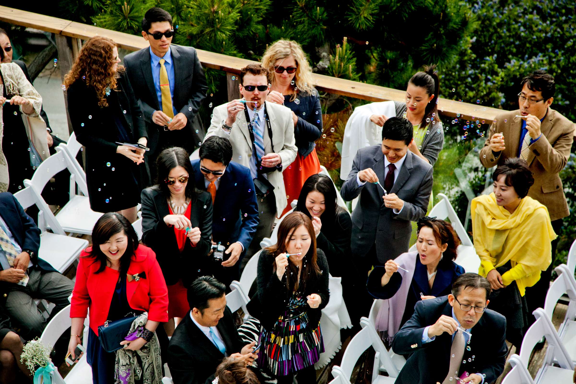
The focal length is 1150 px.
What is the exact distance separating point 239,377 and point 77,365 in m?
2.00

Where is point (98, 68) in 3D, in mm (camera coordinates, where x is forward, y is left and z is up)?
(7766, 1278, 832)

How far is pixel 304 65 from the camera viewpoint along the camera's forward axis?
848cm

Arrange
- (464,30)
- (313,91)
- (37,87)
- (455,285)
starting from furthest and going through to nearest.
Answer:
(37,87)
(464,30)
(313,91)
(455,285)

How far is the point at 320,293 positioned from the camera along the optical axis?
22.5 feet

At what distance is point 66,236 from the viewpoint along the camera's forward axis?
29.9 feet

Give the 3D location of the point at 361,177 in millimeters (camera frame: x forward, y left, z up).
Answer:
(7211, -459, 92)

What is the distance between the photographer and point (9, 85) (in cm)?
877

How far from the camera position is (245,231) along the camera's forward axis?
25.8ft

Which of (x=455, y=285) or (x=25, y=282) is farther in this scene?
(x=25, y=282)

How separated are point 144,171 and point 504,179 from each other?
10.3ft

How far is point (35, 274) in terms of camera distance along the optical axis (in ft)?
25.8

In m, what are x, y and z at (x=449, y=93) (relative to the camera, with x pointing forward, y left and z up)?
(14.46, -2.02, 1.24)

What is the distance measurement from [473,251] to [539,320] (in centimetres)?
196

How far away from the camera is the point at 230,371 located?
5.64 m

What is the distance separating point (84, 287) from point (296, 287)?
123 centimetres

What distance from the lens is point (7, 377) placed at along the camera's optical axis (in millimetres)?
7113

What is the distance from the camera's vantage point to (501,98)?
45.9 feet

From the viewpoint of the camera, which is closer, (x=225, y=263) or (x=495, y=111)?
(x=225, y=263)

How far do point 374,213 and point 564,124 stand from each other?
4.76 feet

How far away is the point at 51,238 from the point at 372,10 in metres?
4.21

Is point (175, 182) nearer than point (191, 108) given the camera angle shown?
Yes

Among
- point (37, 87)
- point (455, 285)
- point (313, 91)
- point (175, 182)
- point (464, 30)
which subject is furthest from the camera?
point (37, 87)
